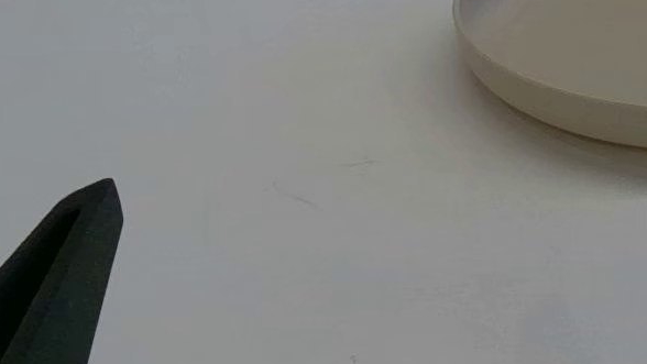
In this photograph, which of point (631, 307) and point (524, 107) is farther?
point (524, 107)

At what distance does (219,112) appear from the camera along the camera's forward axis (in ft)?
1.27

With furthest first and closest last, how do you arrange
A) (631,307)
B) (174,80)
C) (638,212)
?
(174,80) → (638,212) → (631,307)

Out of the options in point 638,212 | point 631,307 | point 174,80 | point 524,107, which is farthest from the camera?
point 174,80

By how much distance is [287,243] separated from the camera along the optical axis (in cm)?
29.6

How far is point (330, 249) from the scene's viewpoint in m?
0.29

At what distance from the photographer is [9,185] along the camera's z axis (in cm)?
35.8

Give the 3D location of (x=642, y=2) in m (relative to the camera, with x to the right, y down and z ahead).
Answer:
(0.184, -0.103, 0.411)

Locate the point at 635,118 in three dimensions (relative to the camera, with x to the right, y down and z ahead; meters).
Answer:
(0.129, -0.026, 0.291)

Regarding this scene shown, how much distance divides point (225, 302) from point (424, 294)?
77 millimetres

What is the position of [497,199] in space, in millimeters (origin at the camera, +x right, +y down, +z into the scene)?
(74, 8, 302)

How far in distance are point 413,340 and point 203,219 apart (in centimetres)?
11.7

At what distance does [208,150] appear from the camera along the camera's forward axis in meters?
0.36

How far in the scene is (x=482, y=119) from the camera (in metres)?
0.35

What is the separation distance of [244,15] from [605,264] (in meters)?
0.31

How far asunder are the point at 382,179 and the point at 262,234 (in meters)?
0.06

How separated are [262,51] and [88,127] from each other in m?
0.11

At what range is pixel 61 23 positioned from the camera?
1.679 feet

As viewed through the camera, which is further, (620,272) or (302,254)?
(302,254)

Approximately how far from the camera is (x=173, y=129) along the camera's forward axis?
0.38 meters

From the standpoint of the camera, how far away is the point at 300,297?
0.27 metres

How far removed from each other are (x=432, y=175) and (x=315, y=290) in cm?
8.5

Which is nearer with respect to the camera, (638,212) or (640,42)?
(638,212)
